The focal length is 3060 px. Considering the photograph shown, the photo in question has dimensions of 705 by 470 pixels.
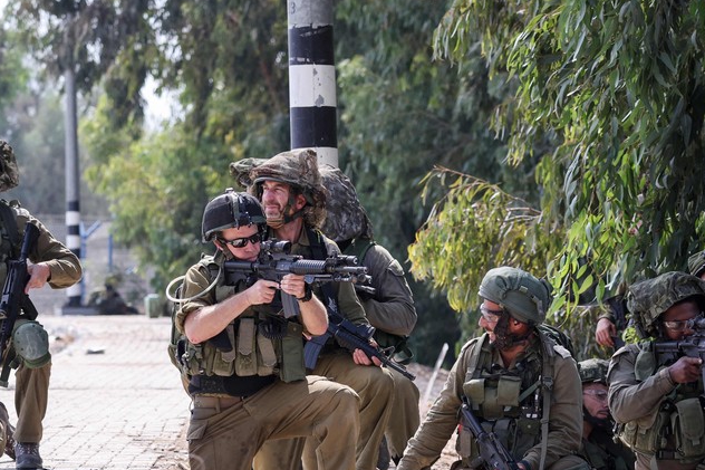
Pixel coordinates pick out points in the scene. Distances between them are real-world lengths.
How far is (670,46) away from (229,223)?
3.84m

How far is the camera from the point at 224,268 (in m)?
13.2

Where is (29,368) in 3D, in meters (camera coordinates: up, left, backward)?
(-0.75, 1.81, -17.18)

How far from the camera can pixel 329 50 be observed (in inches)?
680

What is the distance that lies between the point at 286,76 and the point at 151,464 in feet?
99.9

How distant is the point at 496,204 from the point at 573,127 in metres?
5.04

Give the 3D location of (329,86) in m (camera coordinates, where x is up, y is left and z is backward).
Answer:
(0.84, 0.13, -17.37)

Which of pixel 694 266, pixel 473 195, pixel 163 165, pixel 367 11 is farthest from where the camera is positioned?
pixel 163 165

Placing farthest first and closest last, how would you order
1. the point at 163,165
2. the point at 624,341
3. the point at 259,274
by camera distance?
the point at 163,165 > the point at 624,341 > the point at 259,274

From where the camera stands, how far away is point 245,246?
42.9ft

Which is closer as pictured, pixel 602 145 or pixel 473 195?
pixel 602 145

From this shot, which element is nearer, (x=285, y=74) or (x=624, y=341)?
(x=624, y=341)

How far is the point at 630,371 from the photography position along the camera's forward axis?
14.5 metres

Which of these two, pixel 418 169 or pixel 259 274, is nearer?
pixel 259 274

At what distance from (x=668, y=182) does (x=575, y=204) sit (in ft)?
3.36

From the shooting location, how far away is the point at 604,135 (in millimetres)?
16830

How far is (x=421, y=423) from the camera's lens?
1650 cm

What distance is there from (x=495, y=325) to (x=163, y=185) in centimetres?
5055

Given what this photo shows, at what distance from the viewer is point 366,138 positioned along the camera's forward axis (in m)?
40.0

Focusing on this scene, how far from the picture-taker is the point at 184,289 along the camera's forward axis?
44.0ft

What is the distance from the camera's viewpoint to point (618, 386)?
47.5ft

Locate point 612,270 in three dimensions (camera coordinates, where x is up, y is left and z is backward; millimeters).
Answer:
(-213, -1554, -18242)

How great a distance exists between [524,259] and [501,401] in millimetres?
7552
